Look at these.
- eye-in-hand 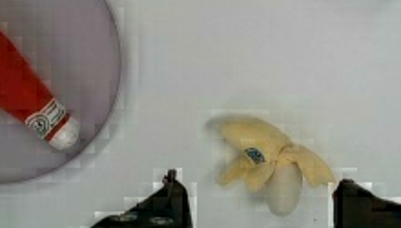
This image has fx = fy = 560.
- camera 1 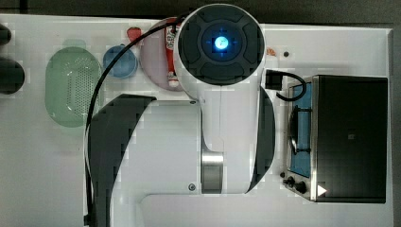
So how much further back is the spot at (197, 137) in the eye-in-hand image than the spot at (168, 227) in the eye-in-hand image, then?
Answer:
about 458 mm
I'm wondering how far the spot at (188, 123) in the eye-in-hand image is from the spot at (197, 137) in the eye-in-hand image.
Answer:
about 18 mm
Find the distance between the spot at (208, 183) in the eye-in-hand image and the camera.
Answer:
about 589 mm
